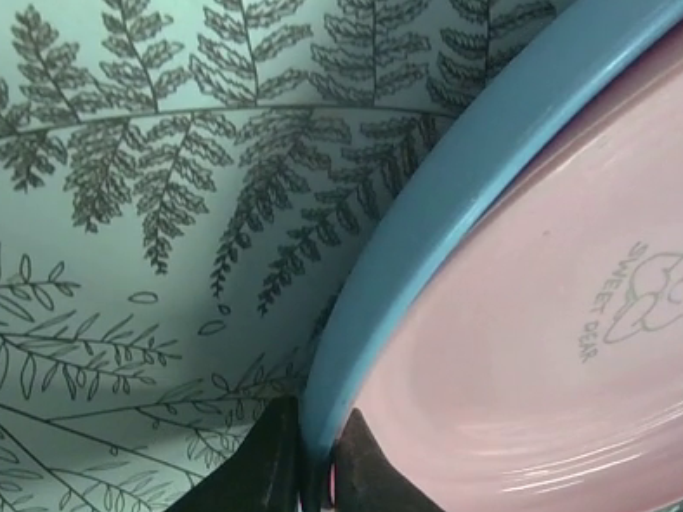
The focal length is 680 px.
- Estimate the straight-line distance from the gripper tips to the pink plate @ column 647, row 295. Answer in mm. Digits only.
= 90
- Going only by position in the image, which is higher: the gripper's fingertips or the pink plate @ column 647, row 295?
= the pink plate @ column 647, row 295
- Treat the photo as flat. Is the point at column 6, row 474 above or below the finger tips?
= below
